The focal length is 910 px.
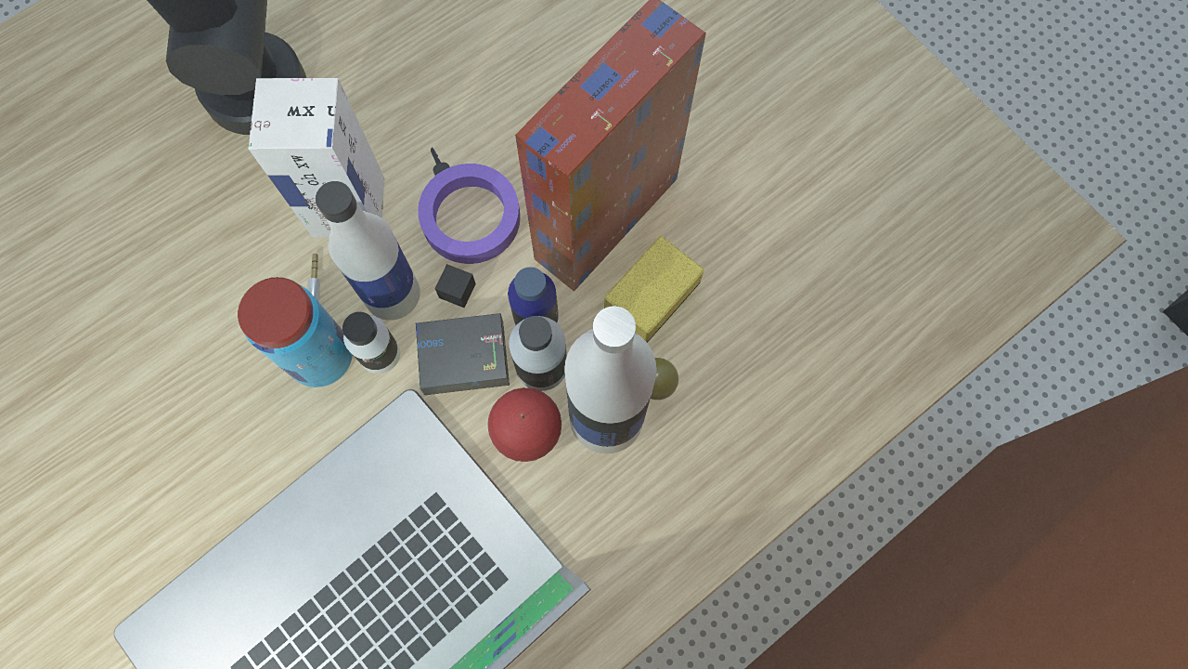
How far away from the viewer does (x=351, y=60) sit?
1.052m

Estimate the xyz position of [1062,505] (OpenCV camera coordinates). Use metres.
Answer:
(0.473, 0.172, 0.918)

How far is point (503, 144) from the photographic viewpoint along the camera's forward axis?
1021mm

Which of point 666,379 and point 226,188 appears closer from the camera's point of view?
point 666,379

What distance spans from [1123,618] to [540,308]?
1.753ft

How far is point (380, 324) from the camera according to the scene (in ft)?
2.891

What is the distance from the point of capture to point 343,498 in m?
0.891

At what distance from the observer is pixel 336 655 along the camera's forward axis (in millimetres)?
847

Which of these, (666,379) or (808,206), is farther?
(808,206)

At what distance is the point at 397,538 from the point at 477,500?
3.31 inches

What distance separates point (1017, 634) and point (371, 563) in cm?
56.5

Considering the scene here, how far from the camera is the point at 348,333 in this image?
0.857 metres

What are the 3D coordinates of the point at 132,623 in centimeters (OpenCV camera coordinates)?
(-43.4, 27.2, 85.5)

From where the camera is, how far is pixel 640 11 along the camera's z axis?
2.497 feet

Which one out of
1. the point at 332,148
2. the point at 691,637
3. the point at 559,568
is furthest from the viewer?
the point at 691,637

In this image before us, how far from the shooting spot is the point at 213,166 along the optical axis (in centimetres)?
101.1

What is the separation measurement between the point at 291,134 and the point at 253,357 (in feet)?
0.856
